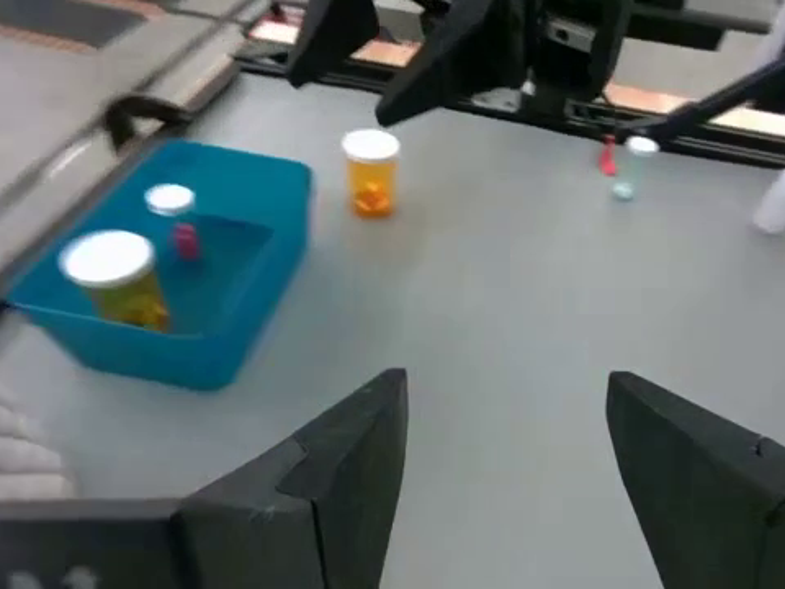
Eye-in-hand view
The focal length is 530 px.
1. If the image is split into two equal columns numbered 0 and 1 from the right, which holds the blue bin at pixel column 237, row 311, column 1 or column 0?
column 1
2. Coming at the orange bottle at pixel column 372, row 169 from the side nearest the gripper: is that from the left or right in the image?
right
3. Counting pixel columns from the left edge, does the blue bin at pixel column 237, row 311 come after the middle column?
no
